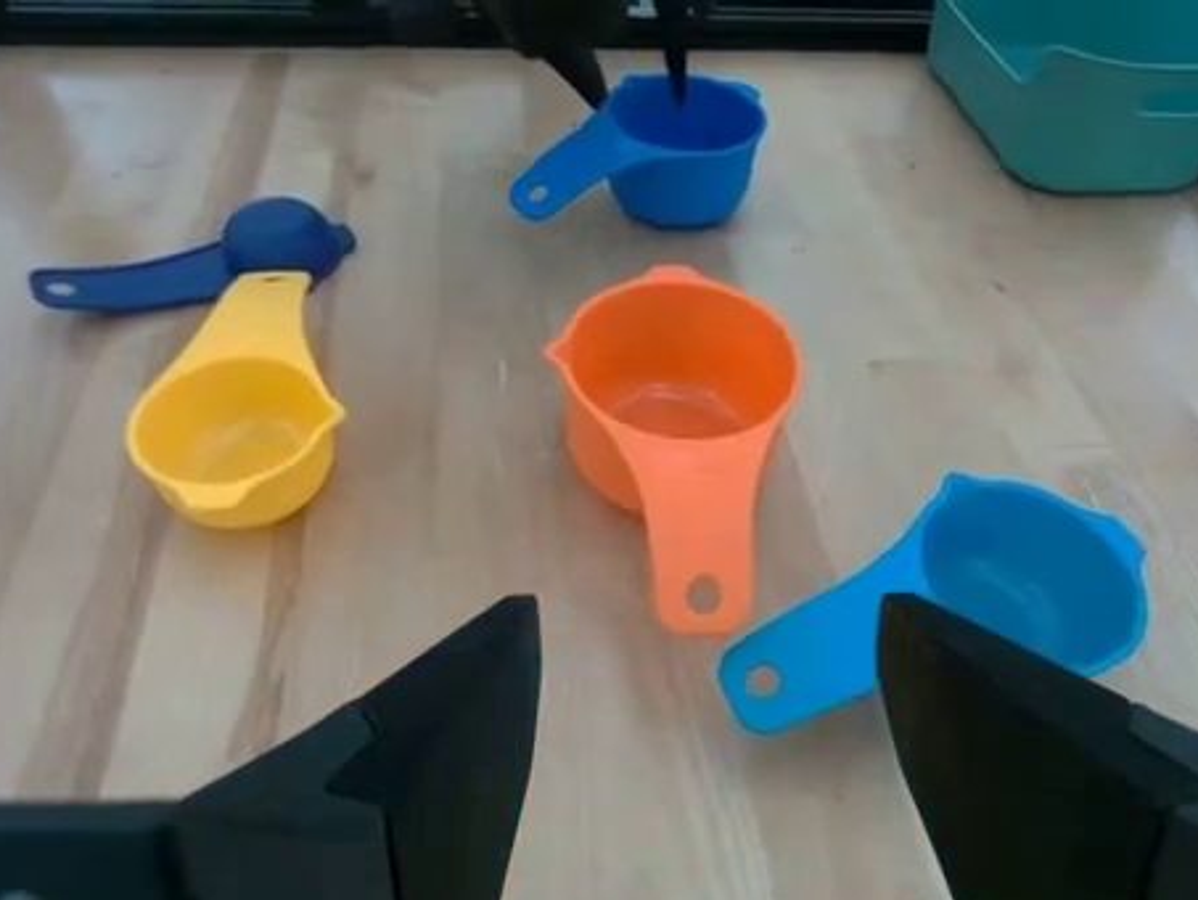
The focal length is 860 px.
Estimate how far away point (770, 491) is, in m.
0.326
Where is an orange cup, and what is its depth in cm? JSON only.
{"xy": [675, 356], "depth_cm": 33.6}
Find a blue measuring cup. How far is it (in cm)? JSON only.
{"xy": [638, 146], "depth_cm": 38.3}
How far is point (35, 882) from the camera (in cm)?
3.6
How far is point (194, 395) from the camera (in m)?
0.304
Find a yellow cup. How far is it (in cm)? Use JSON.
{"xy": [234, 422], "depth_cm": 31.7}
